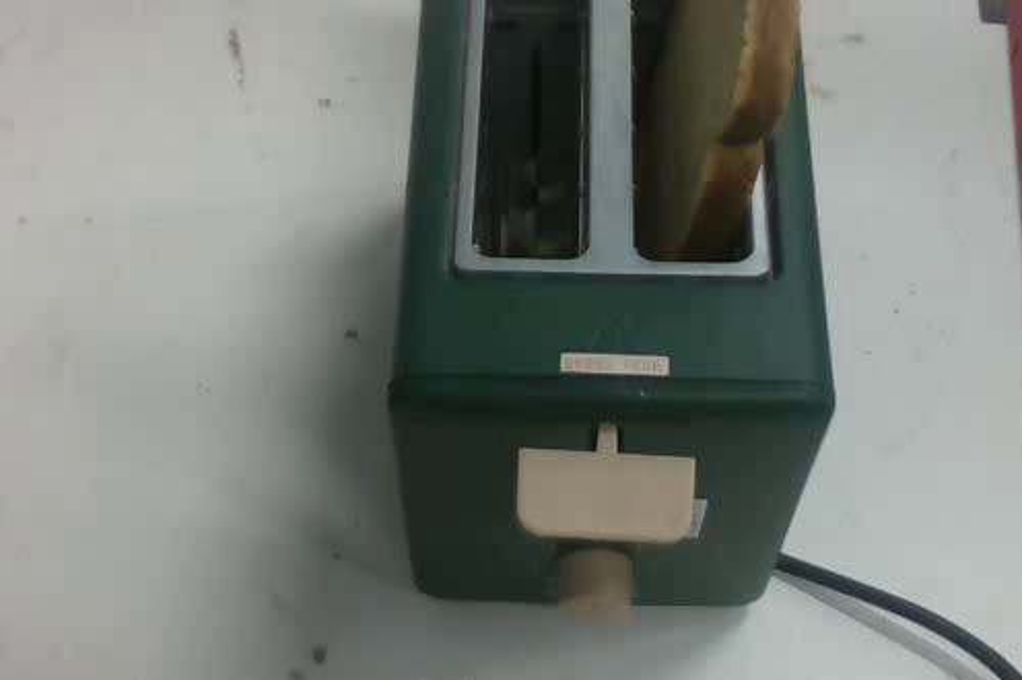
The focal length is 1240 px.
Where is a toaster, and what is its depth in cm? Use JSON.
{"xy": [608, 456], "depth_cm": 36.0}
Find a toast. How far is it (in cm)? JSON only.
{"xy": [722, 106], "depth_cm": 36.4}
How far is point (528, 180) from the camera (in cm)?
49.0
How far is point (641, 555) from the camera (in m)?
0.44
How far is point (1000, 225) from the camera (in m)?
0.57
